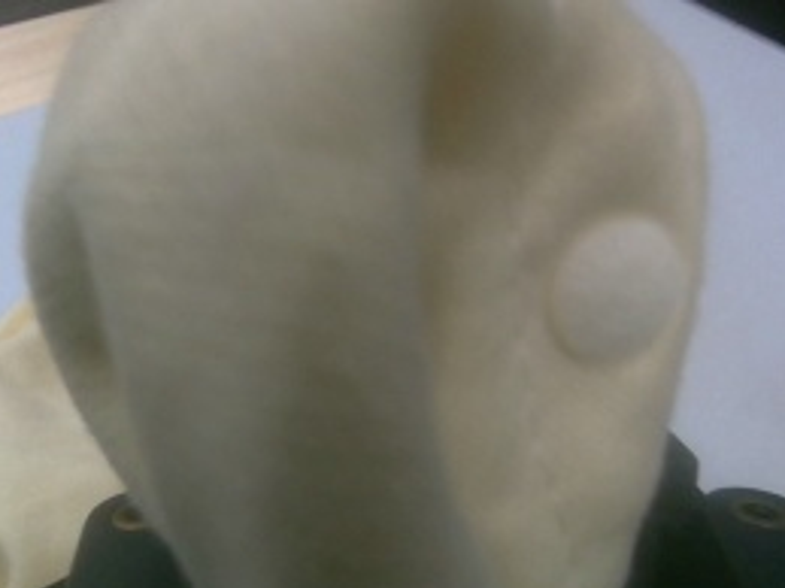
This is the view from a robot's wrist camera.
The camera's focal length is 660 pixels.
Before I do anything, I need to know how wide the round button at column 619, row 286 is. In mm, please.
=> 13 mm
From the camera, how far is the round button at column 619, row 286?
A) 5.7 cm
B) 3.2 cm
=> A
